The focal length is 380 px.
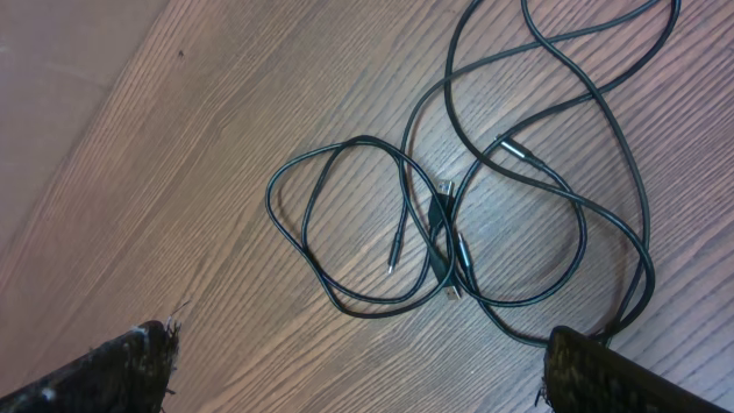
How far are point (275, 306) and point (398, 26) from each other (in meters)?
0.296

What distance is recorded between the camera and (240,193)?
40.0 centimetres

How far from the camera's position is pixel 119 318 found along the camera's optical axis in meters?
0.462

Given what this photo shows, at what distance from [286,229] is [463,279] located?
17.7 centimetres

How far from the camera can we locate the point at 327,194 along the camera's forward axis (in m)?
0.365

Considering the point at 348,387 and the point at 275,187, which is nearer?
the point at 348,387

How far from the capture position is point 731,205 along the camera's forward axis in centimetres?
26.0

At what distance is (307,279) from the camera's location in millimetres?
371

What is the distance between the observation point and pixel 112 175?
468 mm

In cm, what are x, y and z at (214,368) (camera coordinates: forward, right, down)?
(41.0, -16.7, 17.7)

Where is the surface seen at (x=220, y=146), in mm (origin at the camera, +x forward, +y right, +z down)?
(409, -160, -66)

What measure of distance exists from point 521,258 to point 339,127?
0.200 m

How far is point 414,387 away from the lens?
33.4 cm

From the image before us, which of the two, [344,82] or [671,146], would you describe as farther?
[344,82]

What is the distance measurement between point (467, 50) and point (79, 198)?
50.8 cm

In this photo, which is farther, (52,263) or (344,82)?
(52,263)

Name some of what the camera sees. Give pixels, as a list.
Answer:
- cables (447, 249)

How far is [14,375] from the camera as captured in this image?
1.751 feet
